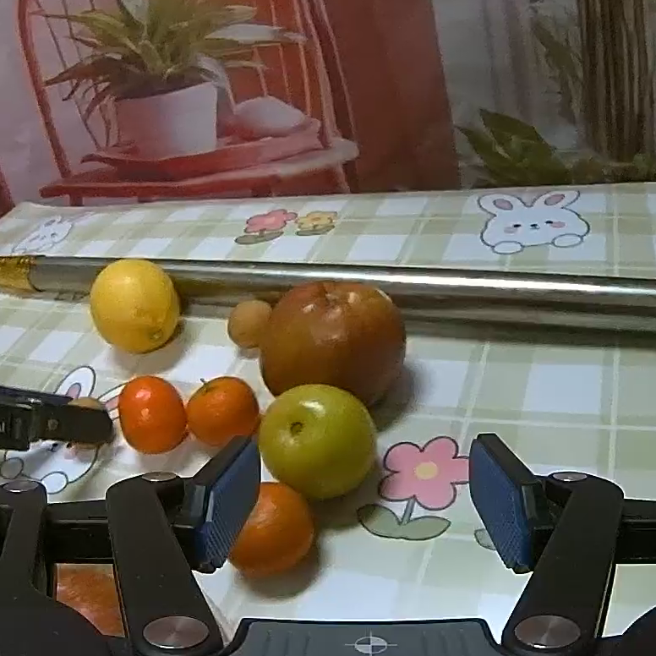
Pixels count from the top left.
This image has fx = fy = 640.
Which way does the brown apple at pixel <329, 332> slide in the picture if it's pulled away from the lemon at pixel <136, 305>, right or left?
right
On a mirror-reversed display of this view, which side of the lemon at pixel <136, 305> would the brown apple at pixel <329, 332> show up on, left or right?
left
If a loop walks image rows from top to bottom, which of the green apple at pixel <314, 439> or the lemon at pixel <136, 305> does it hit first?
the lemon
